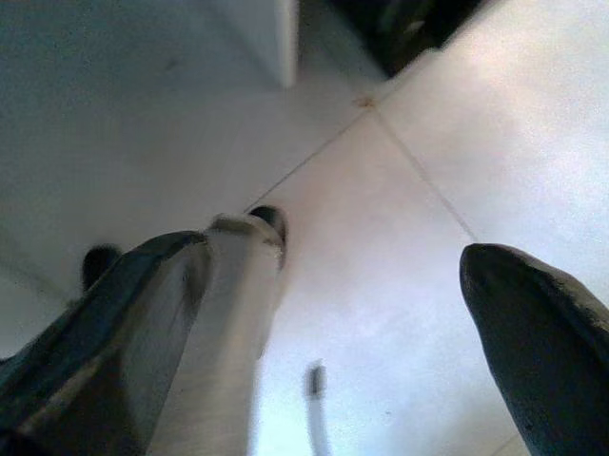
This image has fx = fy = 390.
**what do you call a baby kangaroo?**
A joey

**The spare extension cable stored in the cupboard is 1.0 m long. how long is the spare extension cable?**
1.0 m

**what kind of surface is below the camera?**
It's a pale floor with large tiles and thin grout lines.

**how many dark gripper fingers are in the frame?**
There are two gripper fingers, one on each side.

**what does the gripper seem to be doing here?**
It seems to be held open and pointed downward while someone stands close by, but no clear task is visible.

**Check whether the distance from the camera to the pale tiled floor near (400,237) exceeds 27 cm. True or false?**
True.

